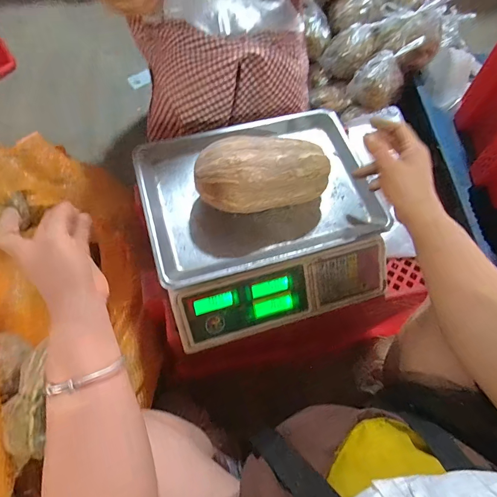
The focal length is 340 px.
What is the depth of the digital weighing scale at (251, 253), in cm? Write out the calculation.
Edges: (156, 271), (383, 202)
Real size ~ 37.2 cm
Apparent size = sqrt((383 - 156)**2 + (271 - 202)**2) = 237 px
Distance = focal length * real size / apparent size = 340 * 37.2 / 237 = 53.4 cm
